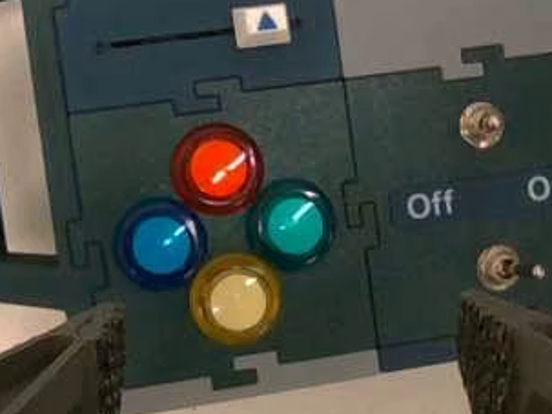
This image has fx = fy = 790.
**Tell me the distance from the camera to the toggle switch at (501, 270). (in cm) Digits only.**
29.8

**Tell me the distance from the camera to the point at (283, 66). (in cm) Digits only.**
28.1

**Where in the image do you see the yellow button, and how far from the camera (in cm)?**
(237, 300), 26.7 cm

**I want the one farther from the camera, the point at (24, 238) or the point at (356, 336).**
point at (24, 238)

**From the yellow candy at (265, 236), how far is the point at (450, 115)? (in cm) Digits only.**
No yellow candy visible

